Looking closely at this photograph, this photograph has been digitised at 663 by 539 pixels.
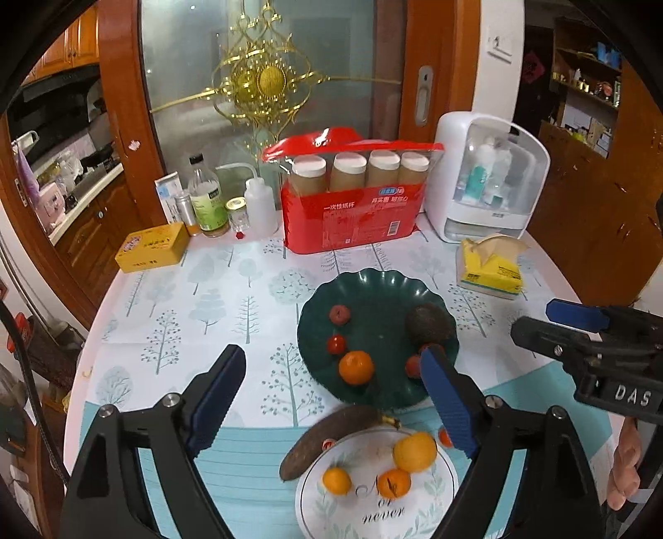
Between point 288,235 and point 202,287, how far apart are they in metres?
0.196

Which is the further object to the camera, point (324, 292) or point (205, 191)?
point (205, 191)

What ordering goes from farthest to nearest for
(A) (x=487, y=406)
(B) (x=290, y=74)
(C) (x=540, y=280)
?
(C) (x=540, y=280), (B) (x=290, y=74), (A) (x=487, y=406)

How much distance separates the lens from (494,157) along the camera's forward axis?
44.3 cm

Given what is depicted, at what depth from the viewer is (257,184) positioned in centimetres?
47.8

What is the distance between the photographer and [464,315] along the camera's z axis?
40.2 centimetres

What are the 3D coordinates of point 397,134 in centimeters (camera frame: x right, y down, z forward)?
(16.8, -36.5, 54.1)

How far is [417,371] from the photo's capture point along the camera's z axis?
1.012 feet

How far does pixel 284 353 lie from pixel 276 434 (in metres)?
0.123

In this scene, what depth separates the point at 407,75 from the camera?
1.379 feet

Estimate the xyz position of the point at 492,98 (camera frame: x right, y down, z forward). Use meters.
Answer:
(0.422, -0.475, 0.432)

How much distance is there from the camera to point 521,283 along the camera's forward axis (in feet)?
1.281

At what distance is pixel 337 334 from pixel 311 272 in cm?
15.6

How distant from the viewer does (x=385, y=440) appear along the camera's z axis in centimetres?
27.3

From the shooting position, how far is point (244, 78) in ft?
1.305

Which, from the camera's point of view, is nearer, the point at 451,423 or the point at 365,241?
the point at 451,423

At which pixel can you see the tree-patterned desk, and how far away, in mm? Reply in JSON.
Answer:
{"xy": [199, 307], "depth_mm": 415}

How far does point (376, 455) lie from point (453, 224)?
46.8cm
